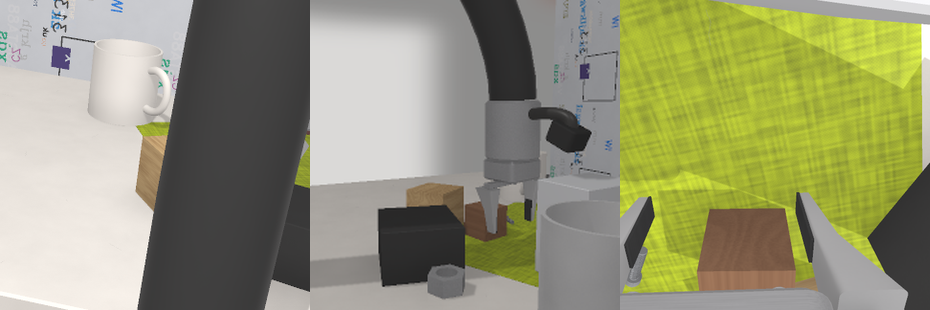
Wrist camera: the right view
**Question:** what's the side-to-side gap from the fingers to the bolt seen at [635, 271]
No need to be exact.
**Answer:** Left: 5 centimetres.

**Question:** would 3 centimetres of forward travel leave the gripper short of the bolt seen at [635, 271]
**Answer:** No.

